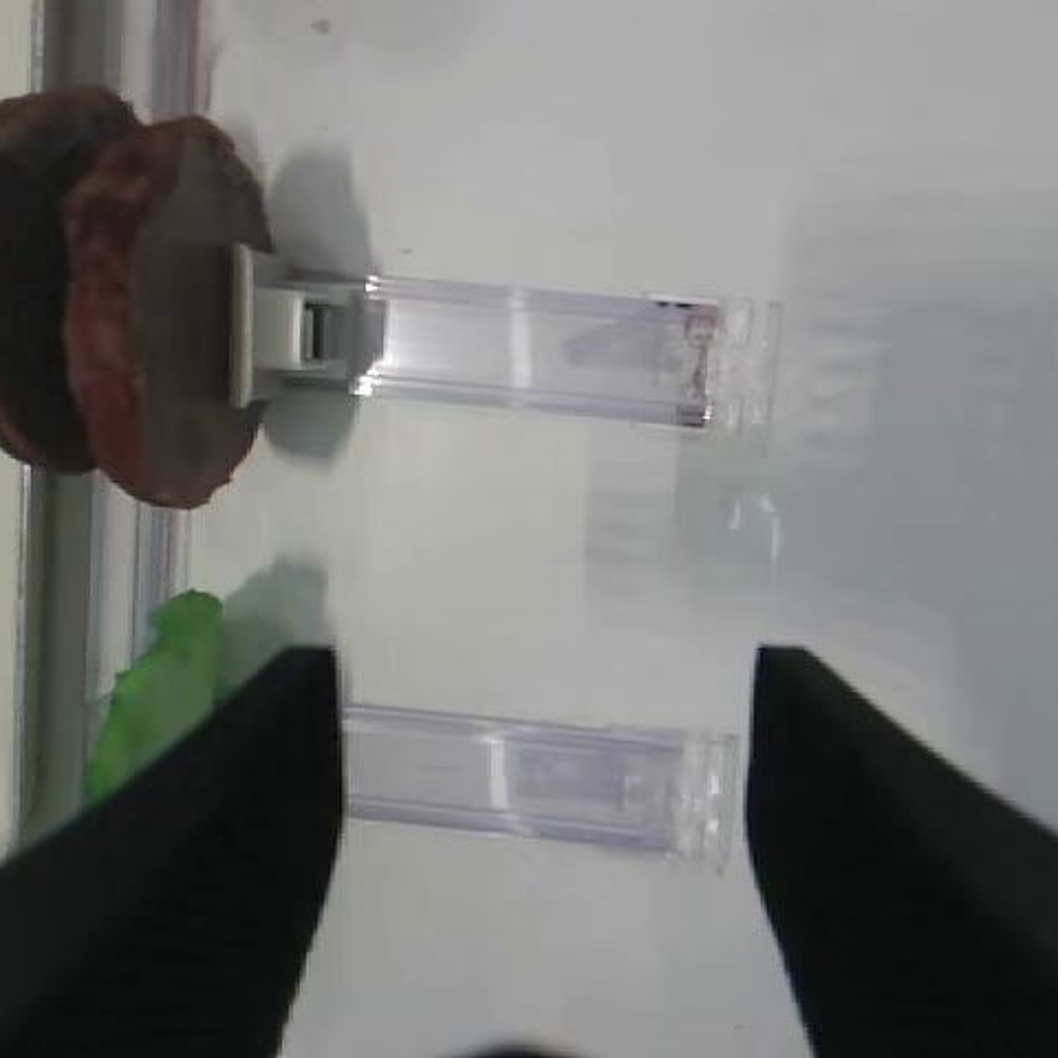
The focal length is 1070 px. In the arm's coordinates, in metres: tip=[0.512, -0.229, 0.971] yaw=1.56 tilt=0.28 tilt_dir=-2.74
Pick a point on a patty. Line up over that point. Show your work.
Patty: at (23, 153)
Going straight down, the gripper lands at: (615, 506)
Error right in the image ~ -0.119 m
Error up in the image ~ 0.082 m
Image right, in the arm's axes = (cos(yaw), sin(yaw)) = (cos(1.56), sin(1.56)) = (0.011, 1.000)
Image up, in the arm's axes = (-sin(yaw), cos(yaw)) = (-1.000, 0.011)
Move = error right * image right + error up * image up = -0.119 * (0.011, 1.000) + 0.082 * (-1.000, 0.011) = (-0.083, -0.118) m
Target = tip + move = (0.512, -0.229) + (-0.083, -0.118) = (0.429, -0.347) m
Length of the move = sqrt((-0.083)**2 + (-0.118)**2) = 0.144 m
Lined up before the move (within 0.02 m)? 0.144 >= 0.02, so no
